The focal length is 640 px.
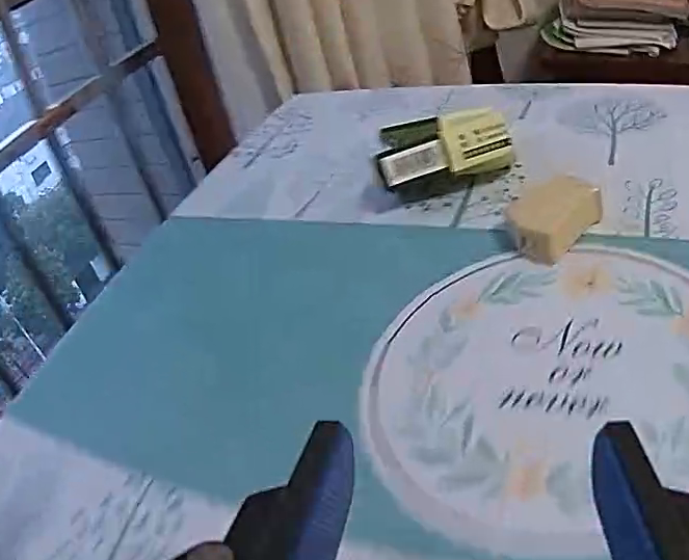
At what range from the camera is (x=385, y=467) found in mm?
283

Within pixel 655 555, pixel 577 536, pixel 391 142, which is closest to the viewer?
pixel 655 555

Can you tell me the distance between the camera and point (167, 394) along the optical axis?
0.363m

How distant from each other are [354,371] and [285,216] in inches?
7.19

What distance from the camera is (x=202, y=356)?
381mm

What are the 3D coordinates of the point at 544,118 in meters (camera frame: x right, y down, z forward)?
(0.165, -0.137, 0.503)

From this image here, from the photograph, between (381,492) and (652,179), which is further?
(652,179)

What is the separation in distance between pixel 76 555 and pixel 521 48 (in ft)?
4.627

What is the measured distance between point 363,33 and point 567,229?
583mm

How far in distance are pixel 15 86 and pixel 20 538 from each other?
57.3cm

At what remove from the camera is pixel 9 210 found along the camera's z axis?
27.44 inches

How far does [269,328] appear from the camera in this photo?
0.384m

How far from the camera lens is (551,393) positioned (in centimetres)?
28.6

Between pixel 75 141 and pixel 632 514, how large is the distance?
32.63 inches

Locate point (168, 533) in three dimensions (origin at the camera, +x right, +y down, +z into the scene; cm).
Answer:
(-9.0, 12.1, 28.5)

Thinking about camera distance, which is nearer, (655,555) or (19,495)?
(655,555)

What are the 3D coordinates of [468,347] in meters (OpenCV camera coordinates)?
(0.064, 0.036, 0.326)

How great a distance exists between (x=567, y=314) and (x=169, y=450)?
227 millimetres

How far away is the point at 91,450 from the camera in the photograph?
1.128 feet

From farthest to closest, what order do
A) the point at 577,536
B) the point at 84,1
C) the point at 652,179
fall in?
the point at 84,1
the point at 652,179
the point at 577,536

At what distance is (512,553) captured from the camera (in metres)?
0.230

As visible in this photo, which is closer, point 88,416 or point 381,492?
point 381,492

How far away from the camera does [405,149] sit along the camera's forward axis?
0.419 m
